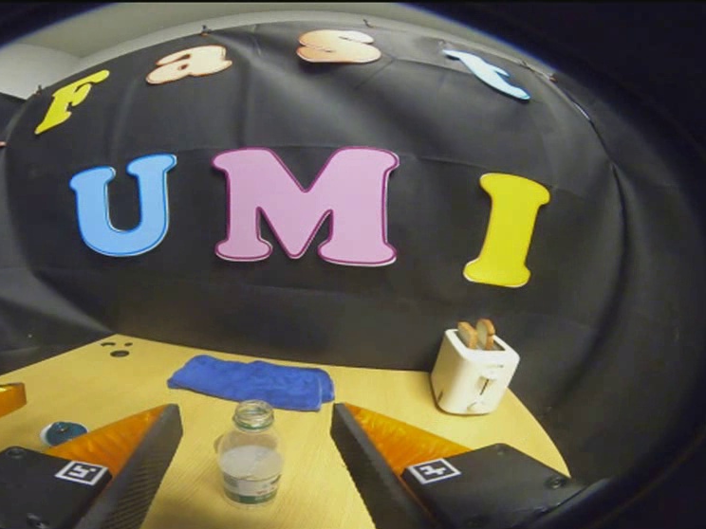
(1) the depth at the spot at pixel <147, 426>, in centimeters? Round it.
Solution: 9 cm.
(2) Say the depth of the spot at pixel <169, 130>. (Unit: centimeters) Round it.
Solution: 63 cm.
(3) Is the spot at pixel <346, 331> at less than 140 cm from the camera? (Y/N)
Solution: Y.
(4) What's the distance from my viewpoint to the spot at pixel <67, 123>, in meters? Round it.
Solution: 0.55 m.
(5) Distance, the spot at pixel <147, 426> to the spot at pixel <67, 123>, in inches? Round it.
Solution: 40 in.
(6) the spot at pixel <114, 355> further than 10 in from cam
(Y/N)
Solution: Y.
